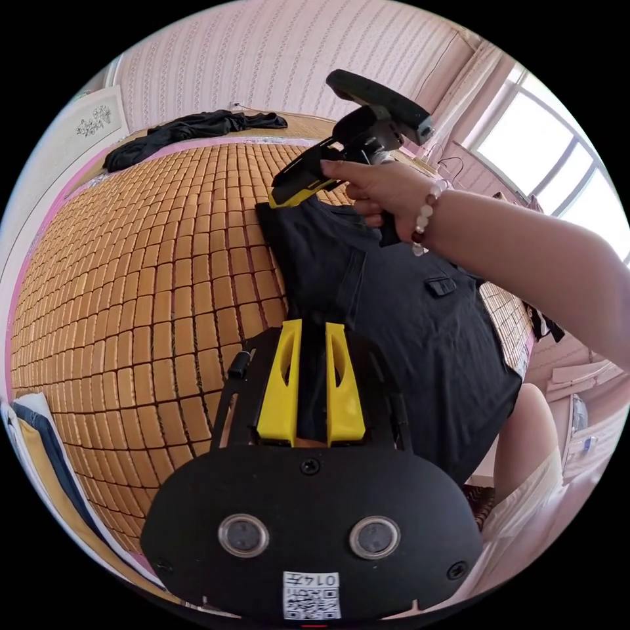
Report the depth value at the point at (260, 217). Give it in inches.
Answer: 10.9 in
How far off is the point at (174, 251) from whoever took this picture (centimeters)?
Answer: 21.6 cm
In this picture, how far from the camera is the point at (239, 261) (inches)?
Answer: 9.4 in
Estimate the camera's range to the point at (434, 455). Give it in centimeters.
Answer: 19.7 cm
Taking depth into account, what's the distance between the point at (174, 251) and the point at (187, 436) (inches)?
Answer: 9.8 in
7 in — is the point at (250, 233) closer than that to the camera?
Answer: no
